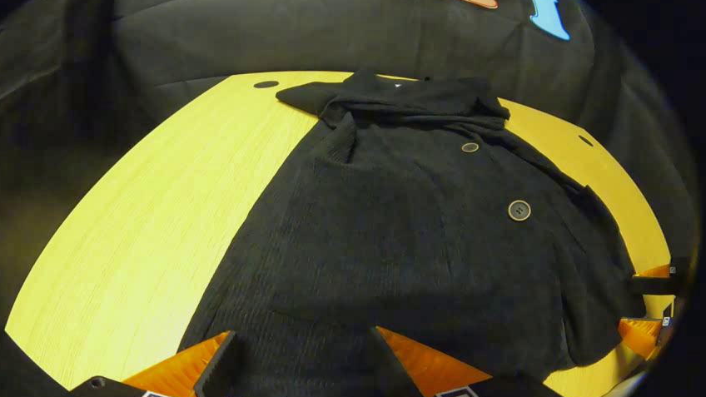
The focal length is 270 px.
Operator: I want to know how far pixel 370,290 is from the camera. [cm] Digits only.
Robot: 14.8
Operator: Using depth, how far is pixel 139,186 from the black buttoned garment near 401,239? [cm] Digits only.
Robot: 26.7
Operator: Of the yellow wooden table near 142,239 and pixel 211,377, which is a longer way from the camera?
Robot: yellow wooden table near 142,239
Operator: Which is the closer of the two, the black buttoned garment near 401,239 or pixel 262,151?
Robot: black buttoned garment near 401,239
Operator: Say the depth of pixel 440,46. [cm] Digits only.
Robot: 57.5
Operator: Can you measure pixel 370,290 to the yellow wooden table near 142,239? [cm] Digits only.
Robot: 18.3
